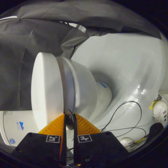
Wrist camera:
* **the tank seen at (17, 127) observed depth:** 0.242 m
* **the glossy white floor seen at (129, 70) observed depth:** 0.433 m
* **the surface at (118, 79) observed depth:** 0.493 m
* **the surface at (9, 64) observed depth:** 0.491 m
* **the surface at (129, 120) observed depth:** 0.345 m
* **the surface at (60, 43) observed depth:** 0.788 m
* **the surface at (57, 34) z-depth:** 0.666 m
